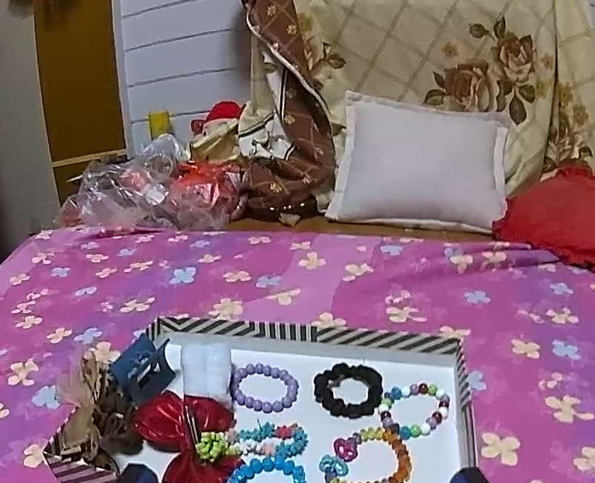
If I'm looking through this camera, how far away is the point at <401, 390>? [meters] 0.397
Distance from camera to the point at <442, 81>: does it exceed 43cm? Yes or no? yes
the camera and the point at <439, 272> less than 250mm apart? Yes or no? no
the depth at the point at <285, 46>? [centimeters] 102.4
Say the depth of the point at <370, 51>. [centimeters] 109.3
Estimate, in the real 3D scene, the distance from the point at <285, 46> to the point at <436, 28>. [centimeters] 36.6
